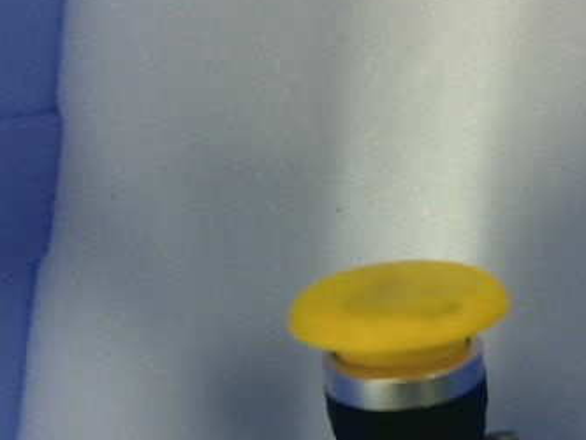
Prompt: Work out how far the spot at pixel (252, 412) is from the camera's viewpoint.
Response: 20.3cm.

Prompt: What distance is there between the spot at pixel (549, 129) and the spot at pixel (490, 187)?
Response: 1.9cm.

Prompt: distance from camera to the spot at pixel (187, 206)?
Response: 19.5cm.

